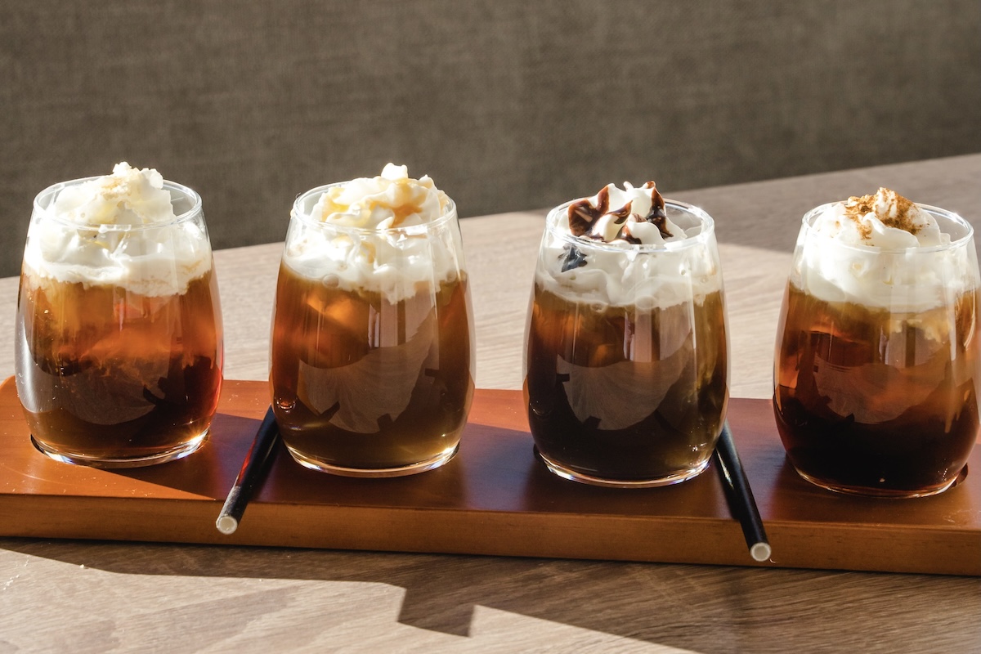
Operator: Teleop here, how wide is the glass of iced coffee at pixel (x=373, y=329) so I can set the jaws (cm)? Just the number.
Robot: 6.6
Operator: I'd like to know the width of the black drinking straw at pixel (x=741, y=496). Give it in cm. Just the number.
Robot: 0.8
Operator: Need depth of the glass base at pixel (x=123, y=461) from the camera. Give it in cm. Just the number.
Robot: 59.0
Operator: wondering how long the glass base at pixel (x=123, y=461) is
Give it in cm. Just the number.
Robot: 5.6
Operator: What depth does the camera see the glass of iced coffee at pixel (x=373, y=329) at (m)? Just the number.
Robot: 0.560
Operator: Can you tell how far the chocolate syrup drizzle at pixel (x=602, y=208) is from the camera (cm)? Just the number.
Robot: 57.1
